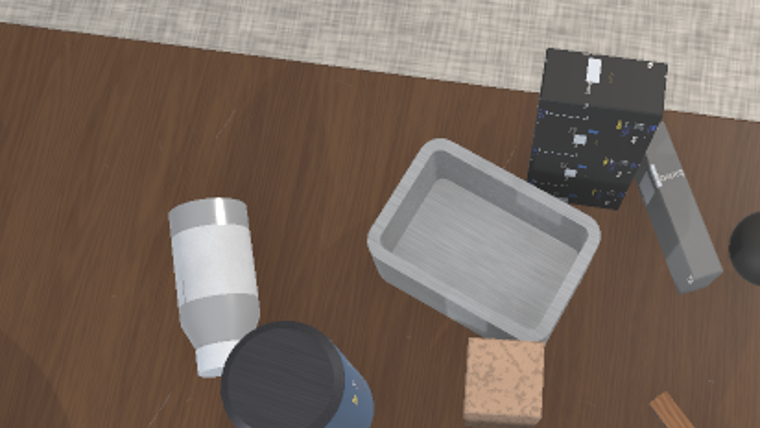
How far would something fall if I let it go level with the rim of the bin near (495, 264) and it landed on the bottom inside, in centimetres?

4.9 centimeters.

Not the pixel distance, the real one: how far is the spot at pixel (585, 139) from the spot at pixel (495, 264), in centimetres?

11.6 centimeters.

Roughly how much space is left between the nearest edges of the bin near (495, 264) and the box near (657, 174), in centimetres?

4.1 centimeters.

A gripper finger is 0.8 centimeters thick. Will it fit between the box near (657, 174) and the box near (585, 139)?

Nope.

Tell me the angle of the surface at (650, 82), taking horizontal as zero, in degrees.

0°.

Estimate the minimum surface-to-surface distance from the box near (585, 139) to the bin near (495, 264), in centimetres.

0.8 centimeters.

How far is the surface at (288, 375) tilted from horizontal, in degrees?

0°.

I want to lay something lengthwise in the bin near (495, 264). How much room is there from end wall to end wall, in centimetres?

9.4 centimeters.

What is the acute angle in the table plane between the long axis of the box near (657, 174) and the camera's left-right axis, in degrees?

74°.

